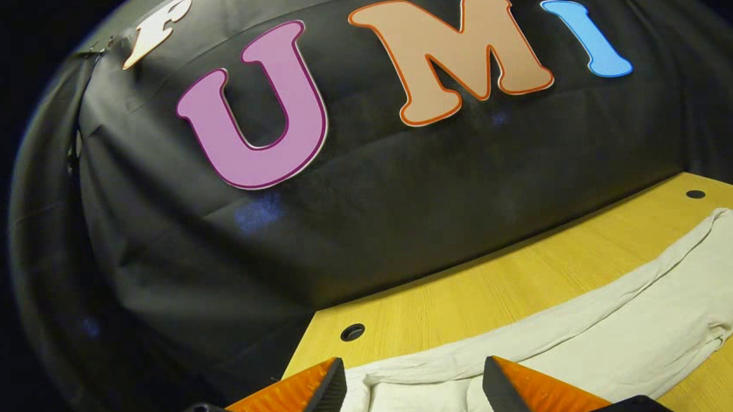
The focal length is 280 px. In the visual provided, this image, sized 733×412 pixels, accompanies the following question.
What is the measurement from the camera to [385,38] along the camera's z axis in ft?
1.371

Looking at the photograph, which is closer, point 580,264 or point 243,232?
point 580,264

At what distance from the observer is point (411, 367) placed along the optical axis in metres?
0.307

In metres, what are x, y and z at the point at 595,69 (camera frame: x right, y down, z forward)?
(0.471, -0.380, 0.389)

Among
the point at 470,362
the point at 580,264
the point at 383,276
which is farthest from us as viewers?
the point at 383,276

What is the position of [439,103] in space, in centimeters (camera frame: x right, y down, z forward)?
(11.8, -20.7, 44.4)

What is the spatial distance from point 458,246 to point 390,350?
0.265 metres

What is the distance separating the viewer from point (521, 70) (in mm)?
414

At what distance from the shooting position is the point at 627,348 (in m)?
0.152

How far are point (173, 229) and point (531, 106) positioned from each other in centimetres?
77.3

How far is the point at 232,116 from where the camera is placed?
0.456 m

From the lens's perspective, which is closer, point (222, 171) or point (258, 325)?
point (222, 171)

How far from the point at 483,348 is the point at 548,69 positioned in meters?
0.579

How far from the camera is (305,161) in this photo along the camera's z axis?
0.482 meters

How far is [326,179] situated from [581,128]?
0.516 m

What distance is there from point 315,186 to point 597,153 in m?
0.576

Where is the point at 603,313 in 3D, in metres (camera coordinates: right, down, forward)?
(0.283, 0.139, 0.221)

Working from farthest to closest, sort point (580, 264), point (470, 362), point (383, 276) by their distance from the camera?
point (383, 276) → point (580, 264) → point (470, 362)

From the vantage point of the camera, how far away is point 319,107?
1.481 ft

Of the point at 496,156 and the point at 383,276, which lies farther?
the point at 383,276

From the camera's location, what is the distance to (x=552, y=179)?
45.6cm

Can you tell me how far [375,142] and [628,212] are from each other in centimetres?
57.0

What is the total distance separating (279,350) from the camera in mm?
593
